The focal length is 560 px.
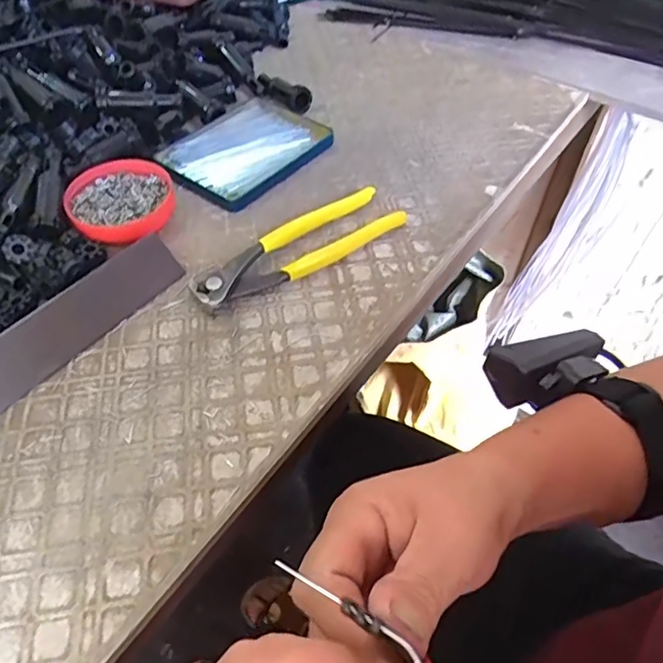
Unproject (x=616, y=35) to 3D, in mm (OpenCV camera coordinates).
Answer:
(325, -338, 638)

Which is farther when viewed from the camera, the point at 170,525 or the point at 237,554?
the point at 237,554

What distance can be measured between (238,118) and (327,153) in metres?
0.102

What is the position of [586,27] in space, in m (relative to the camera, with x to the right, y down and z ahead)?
(0.305, -0.364, 0.671)

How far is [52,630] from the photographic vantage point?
0.252 metres

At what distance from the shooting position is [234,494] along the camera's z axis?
29.1cm

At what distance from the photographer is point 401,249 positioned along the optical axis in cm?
41.2

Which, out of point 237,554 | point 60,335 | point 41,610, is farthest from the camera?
point 237,554

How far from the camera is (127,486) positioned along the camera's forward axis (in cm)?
29.4

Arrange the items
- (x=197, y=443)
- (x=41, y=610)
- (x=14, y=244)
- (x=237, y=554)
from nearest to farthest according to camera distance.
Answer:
(x=41, y=610) → (x=197, y=443) → (x=14, y=244) → (x=237, y=554)

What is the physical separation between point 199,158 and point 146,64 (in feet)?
0.329

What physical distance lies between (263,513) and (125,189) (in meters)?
0.744

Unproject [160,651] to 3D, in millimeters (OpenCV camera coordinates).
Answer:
(-284, 530, 927)

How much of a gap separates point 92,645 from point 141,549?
4.3 centimetres

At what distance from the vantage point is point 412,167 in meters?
0.477

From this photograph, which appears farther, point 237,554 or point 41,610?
point 237,554

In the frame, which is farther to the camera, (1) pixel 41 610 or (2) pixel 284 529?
(2) pixel 284 529

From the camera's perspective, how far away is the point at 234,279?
0.387 metres

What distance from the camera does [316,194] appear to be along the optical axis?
0.462 metres

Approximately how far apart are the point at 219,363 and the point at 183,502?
89 millimetres

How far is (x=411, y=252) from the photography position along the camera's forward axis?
1.340 feet

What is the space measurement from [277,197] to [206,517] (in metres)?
0.271

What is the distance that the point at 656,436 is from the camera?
0.273 metres
